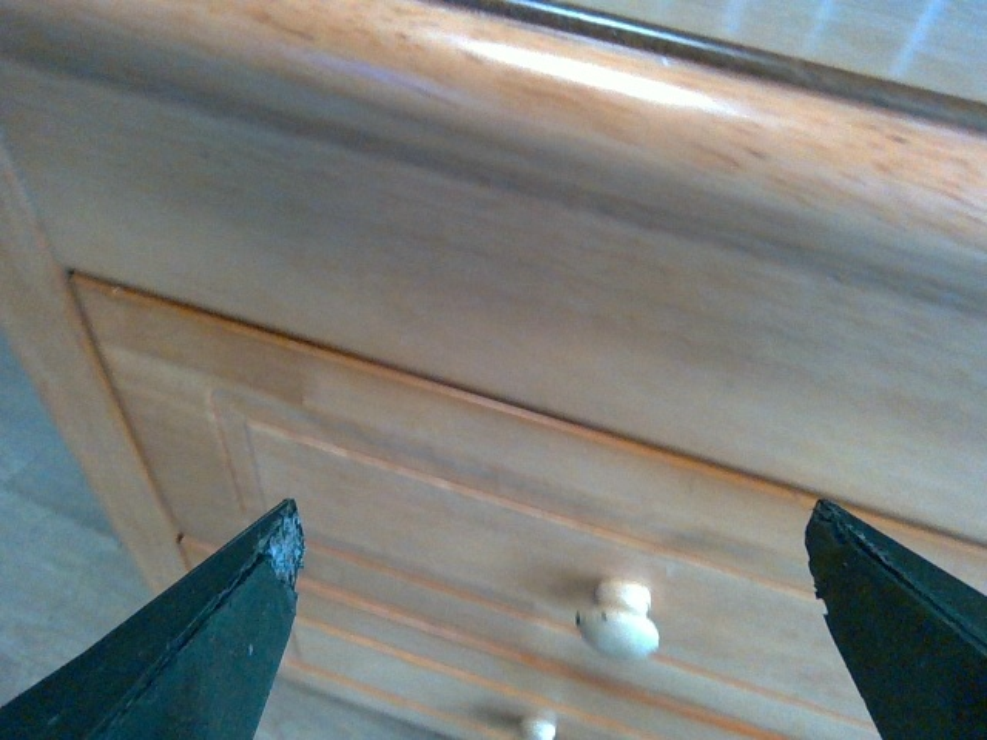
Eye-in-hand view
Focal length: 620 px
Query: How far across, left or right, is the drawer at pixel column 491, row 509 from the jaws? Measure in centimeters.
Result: 1 cm left
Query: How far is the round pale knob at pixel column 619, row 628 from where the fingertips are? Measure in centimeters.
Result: 11 cm
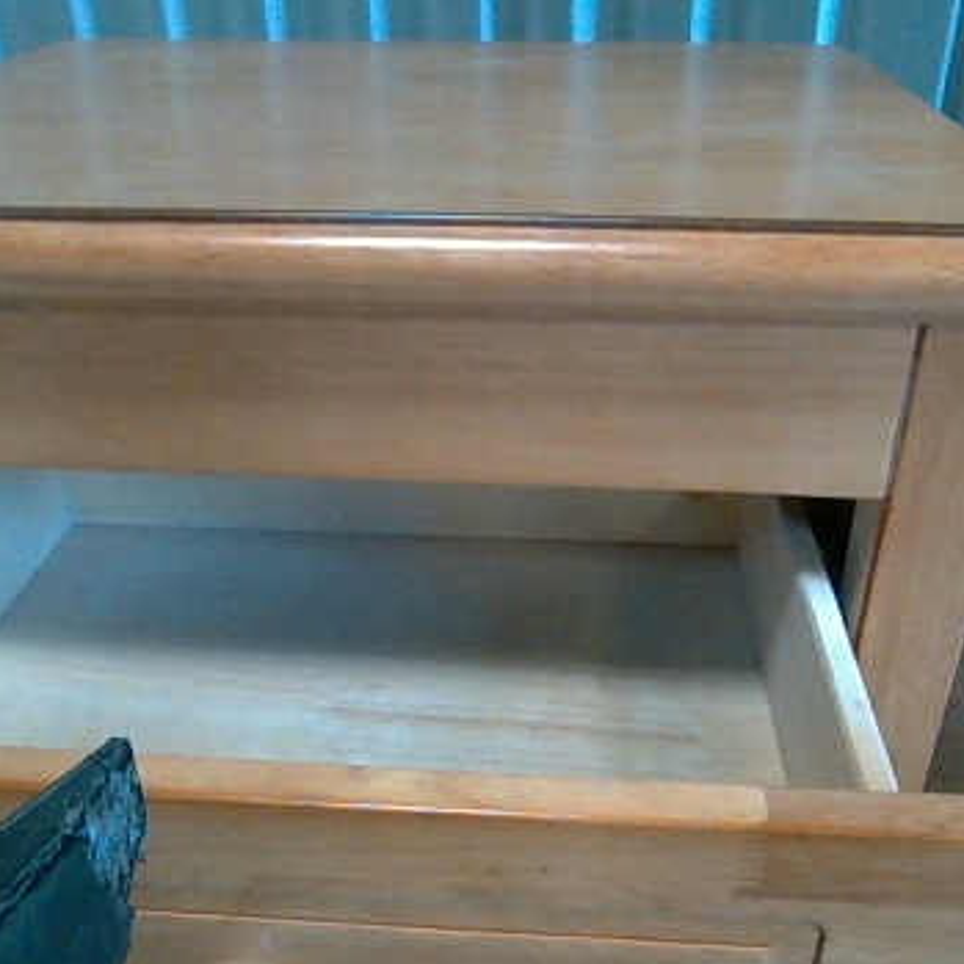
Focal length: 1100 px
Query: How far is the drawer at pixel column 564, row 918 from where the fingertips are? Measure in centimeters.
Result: 18 cm
